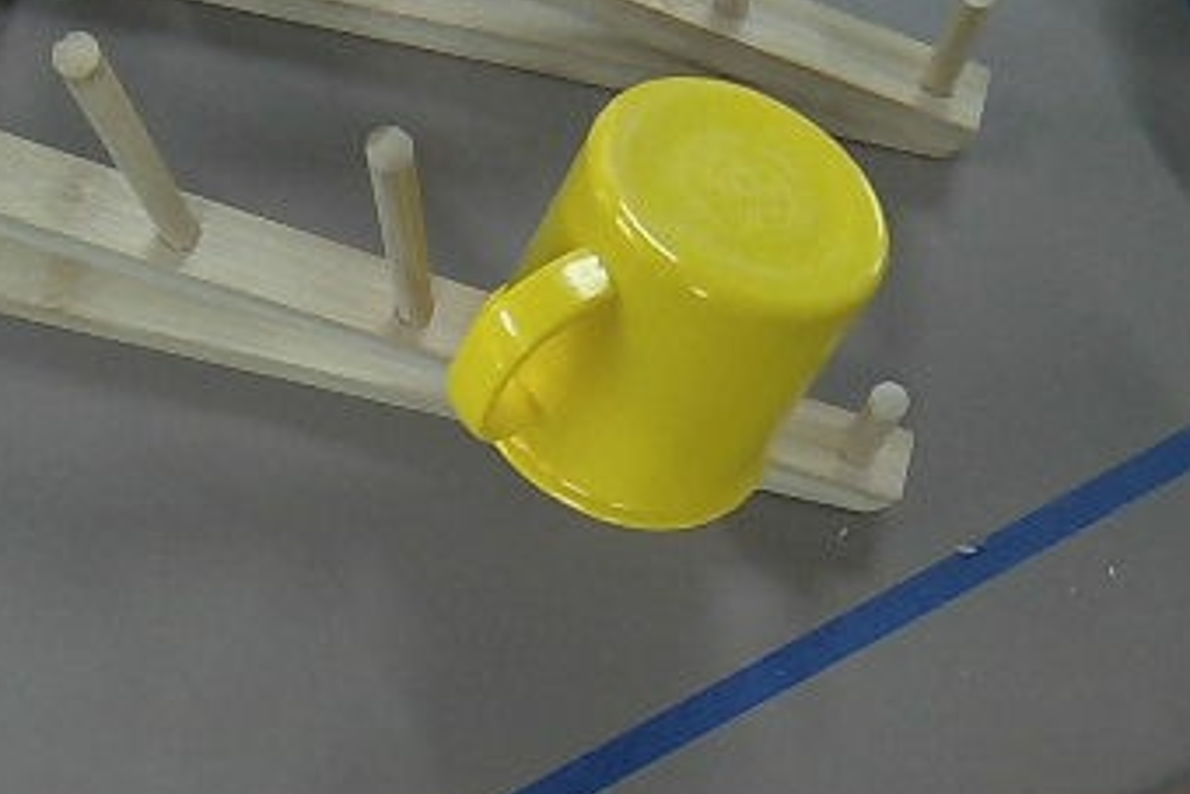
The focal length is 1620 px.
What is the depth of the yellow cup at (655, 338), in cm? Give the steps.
Physical size: about 9.4 cm
Endpoints: (560, 498), (792, 111)
Size in pixels = sqrt((792 - 560)^2 + (498 - 111)^2) = 451 px
Distance = focal length * physical size / size in pixels = 1620 * 9.4 / 451 = 33.8 cm
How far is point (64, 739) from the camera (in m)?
0.418
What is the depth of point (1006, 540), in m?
0.414
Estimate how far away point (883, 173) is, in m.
0.435
